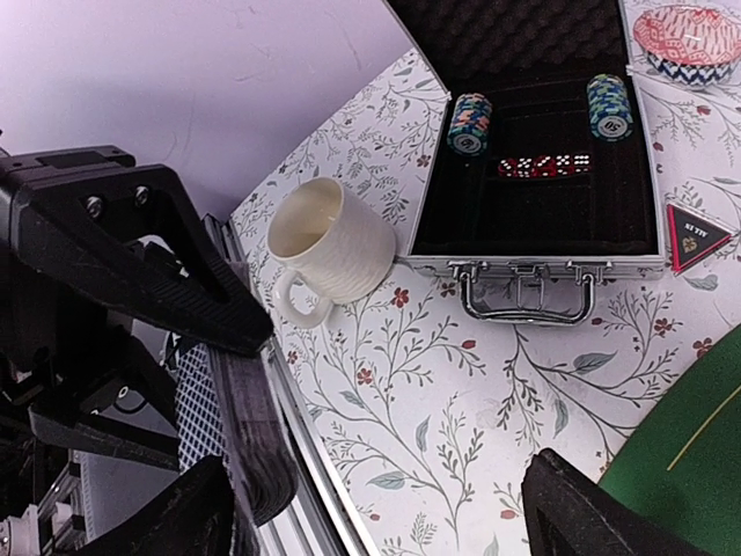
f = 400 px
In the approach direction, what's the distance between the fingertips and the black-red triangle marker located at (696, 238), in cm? 15.3 cm
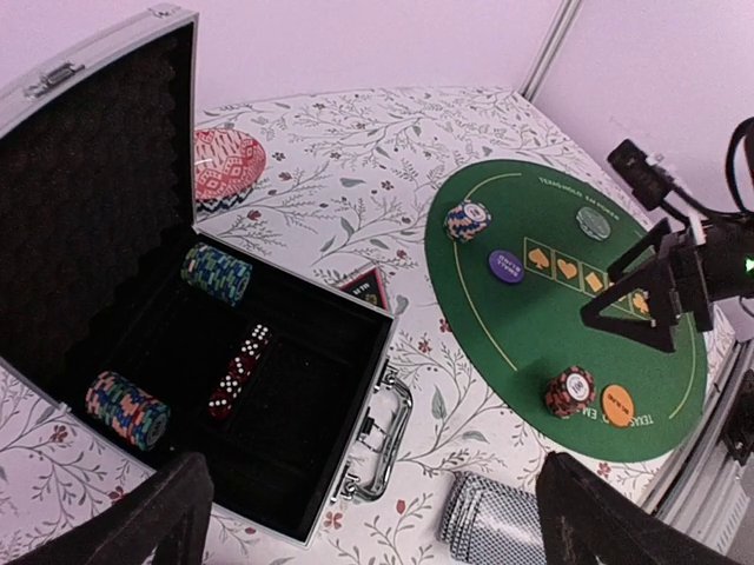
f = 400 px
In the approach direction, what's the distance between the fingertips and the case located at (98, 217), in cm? 14.5 cm
